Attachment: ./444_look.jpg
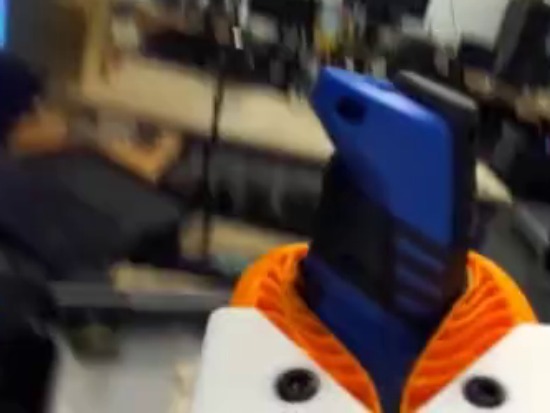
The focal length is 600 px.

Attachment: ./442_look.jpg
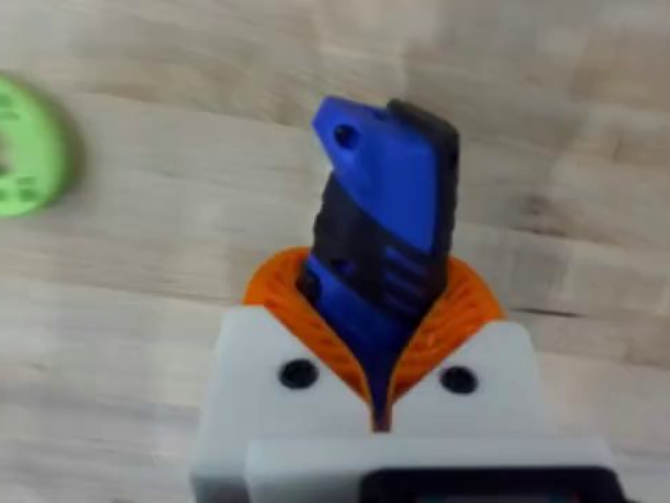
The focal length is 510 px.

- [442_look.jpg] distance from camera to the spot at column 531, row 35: 0.3 metres
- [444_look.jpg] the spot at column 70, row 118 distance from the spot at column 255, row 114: 0.7 metres
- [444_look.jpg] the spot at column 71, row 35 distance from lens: 2.2 metres
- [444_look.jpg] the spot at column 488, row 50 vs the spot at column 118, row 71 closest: the spot at column 118, row 71
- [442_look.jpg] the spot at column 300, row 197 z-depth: 0.4 metres
